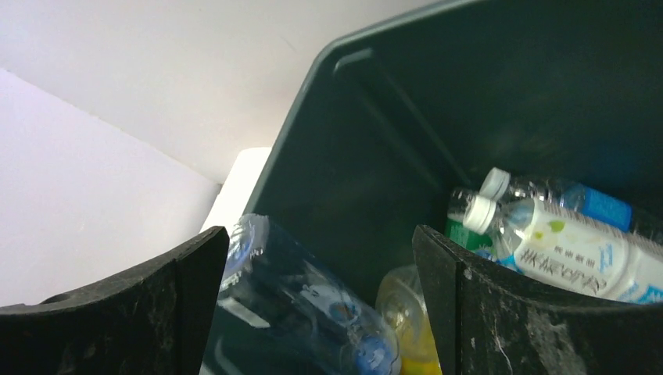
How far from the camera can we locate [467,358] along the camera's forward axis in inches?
3.61

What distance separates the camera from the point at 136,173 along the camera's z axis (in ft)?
2.827

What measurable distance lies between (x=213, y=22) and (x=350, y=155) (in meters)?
0.239

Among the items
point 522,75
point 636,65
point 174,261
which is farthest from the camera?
point 522,75

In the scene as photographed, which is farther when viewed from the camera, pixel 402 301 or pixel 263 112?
pixel 263 112

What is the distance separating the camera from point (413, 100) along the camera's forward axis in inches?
11.89

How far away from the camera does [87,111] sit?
30.83 inches

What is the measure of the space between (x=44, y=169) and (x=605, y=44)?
949 mm

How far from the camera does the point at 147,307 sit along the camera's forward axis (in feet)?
0.276

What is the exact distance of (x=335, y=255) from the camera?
0.291 metres

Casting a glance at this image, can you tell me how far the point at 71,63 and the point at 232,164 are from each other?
0.358m

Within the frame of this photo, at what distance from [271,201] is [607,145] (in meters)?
0.264

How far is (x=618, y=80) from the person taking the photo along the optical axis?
0.212 m

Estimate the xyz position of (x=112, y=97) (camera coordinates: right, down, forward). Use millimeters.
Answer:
(-443, -185, 670)

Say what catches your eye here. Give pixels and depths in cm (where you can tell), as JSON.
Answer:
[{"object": "bin", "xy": [376, 117], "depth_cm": 32.2}, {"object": "yellow bottle", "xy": [410, 329], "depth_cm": 23.7}, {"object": "blue cap", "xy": [374, 358]}]

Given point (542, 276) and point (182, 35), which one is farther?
point (182, 35)

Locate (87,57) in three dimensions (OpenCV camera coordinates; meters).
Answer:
(-0.401, -0.216, 0.546)

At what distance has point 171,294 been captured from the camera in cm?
9.7
